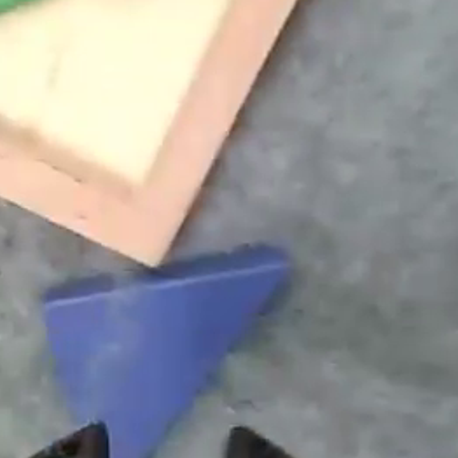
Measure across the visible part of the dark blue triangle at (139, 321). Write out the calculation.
Actual size ≈ 3.1 cm
Edges: (85, 278), (209, 378)
Size in the image = √((209 − 85)² + (378 − 278)²) = 159 px
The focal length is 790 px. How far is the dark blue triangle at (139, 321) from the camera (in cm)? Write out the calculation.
Distance = focal length × actual size ÷ size in the image = 790 × 3.1 ÷ 159 = 15.4 cm
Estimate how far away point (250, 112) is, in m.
0.144
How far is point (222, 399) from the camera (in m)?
0.167
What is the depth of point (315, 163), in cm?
14.8
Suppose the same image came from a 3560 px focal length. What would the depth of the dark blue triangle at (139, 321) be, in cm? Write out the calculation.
Distance = focal length × actual size ÷ size in the image = 3560 × 3.1 ÷ 159 = 69.4 cm
